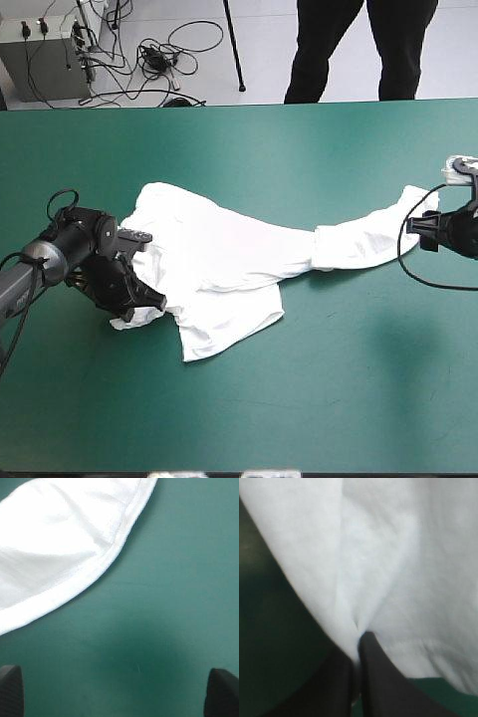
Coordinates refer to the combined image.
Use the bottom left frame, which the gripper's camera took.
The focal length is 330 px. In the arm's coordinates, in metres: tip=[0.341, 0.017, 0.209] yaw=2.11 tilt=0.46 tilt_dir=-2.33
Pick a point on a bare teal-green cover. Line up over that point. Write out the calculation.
Bare teal-green cover: pixel (219, 560)
Going straight down, the gripper lands at: (134, 660)
Offset right in the picture ≈ 0.062 m
Offset up in the picture ≈ 0.077 m
Picture right, in the arm's axes = (cos(yaw), sin(yaw)) = (cos(2.11), sin(2.11)) = (-0.513, 0.858)
Picture up, in the arm's axes = (-sin(yaw), cos(yaw)) = (-0.858, -0.513)
Move = offset right · picture right + offset up · picture up = 0.062 · (-0.513, 0.858) + 0.077 · (-0.858, -0.513) = (-0.098, 0.014) m
Goal = tip + move = (0.341, 0.017) + (-0.098, 0.014) = (0.243, 0.031) m
Length of the move = √((-0.098)² + 0.014²) = 0.099 m
Already lined up (within 0.02 m)? 0.099 ≥ 0.02, so no
